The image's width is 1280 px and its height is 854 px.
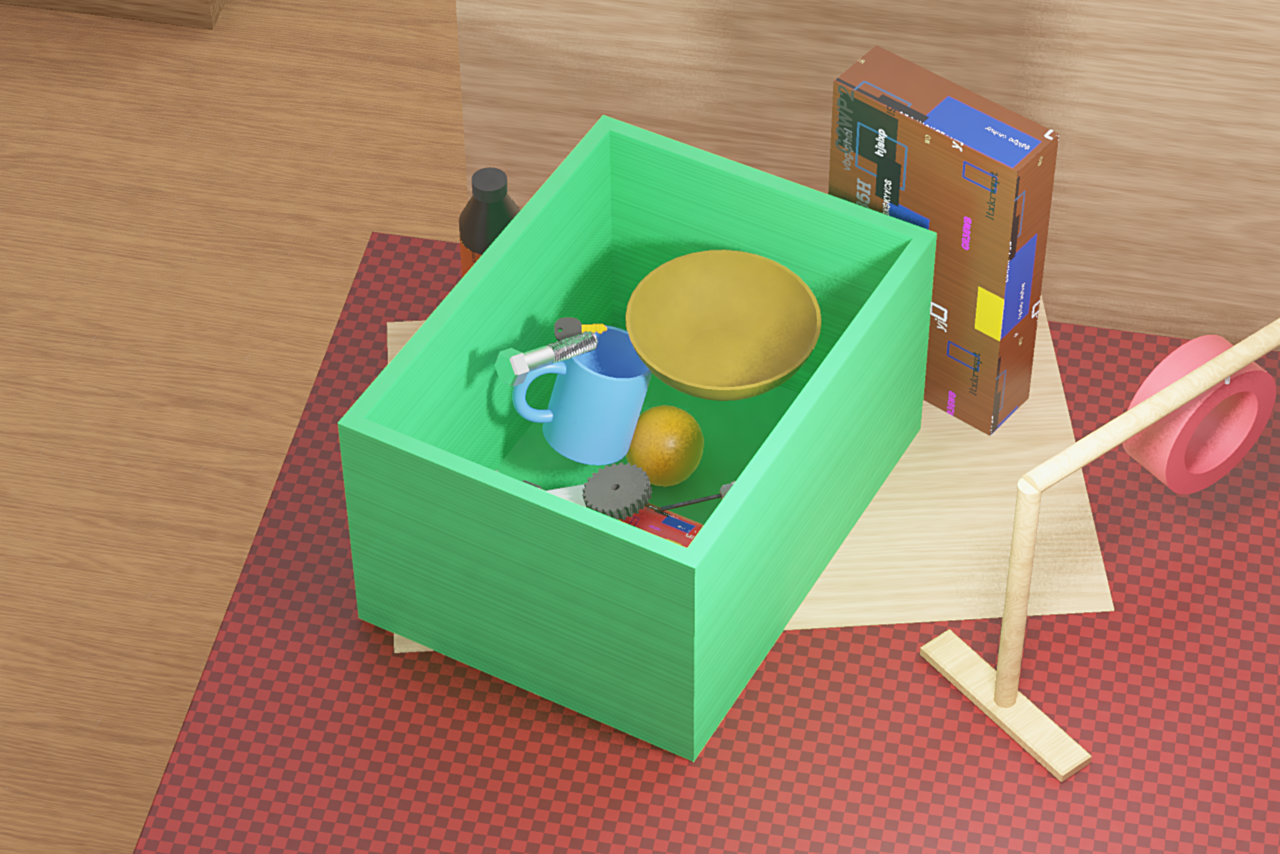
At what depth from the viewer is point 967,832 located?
235.6cm

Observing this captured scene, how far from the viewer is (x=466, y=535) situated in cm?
235.9

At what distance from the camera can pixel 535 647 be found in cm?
241.0

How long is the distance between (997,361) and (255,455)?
129.6cm

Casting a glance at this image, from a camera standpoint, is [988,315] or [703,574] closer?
[703,574]

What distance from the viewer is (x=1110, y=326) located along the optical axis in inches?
126.39

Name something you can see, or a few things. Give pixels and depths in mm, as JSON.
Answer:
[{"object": "gear", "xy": [617, 491], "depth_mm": 2477}]

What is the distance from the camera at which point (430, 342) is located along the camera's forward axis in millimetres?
2411

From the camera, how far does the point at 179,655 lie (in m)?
3.434

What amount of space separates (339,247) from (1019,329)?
147.7cm

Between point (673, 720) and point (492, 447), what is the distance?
327mm

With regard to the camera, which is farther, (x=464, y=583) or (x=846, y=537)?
(x=846, y=537)

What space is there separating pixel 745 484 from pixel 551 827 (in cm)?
29.9

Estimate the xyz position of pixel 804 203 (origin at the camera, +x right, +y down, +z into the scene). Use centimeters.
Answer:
(13.1, -17.7, 252.1)

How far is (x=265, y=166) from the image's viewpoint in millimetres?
3994

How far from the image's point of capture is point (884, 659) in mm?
2473

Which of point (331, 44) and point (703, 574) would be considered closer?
point (703, 574)

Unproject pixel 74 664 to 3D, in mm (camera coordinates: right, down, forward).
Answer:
(-610, 256, 3427)
